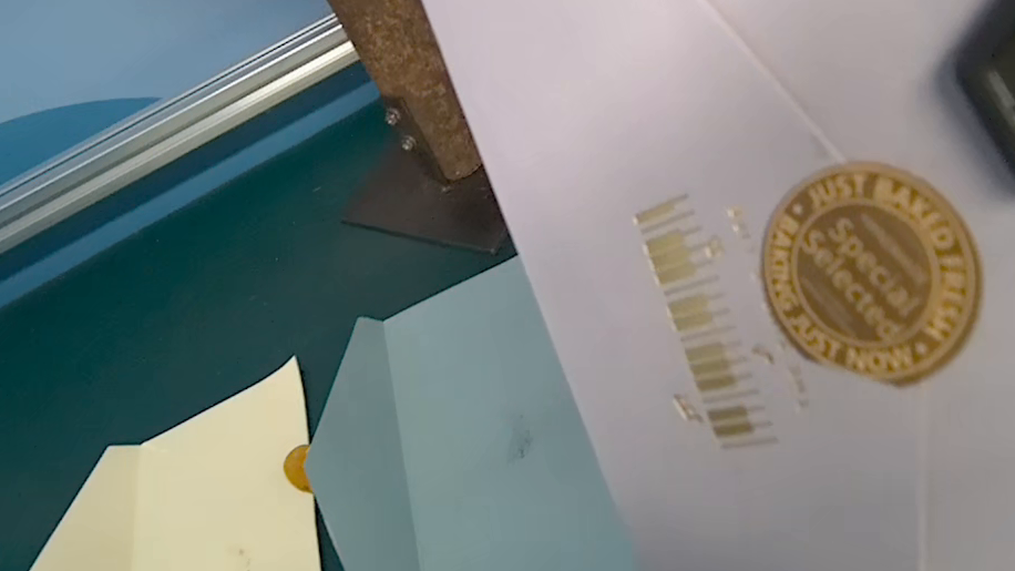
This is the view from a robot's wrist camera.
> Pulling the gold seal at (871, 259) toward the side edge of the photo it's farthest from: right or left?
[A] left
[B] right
A
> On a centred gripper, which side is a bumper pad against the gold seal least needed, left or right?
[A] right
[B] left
B
